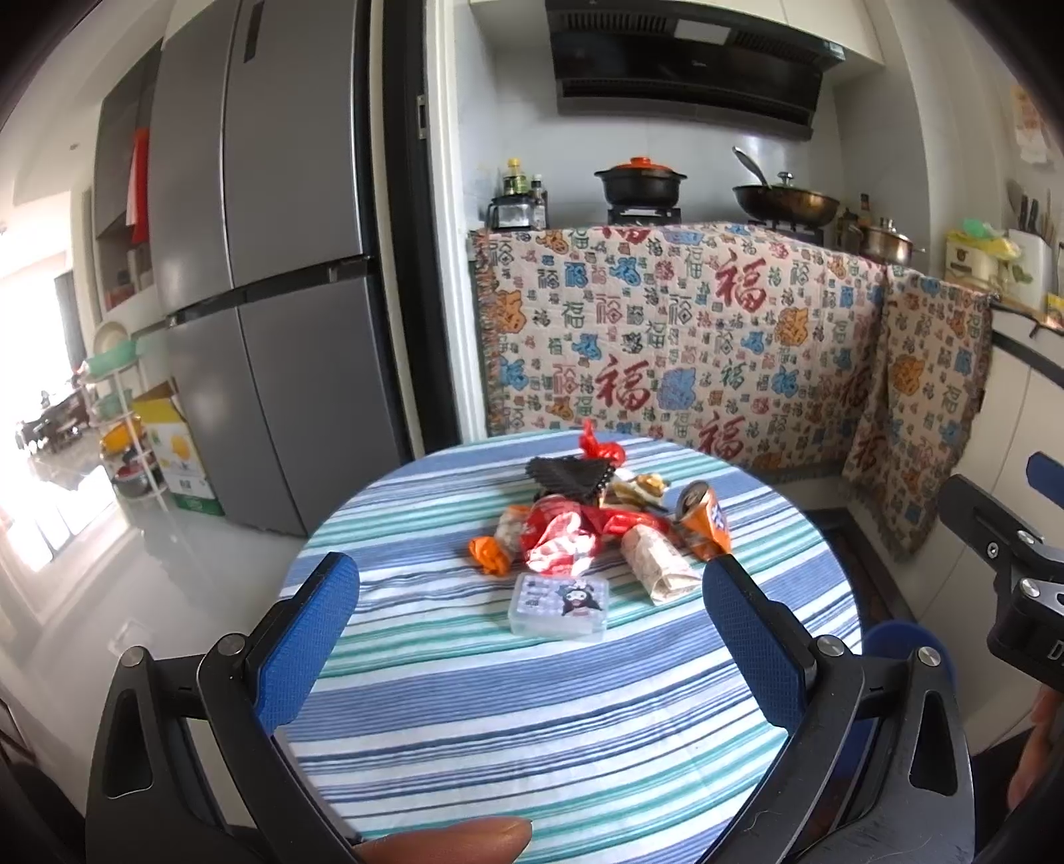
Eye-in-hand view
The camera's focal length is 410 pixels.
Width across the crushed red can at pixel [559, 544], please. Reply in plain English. That'd be about 0.082m.
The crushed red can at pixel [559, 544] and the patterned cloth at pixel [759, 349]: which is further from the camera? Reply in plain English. Farther: the patterned cloth
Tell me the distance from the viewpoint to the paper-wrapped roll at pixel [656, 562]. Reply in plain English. Somewhere near 0.367m.
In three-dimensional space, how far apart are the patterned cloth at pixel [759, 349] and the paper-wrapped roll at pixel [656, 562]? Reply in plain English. approx 0.630m
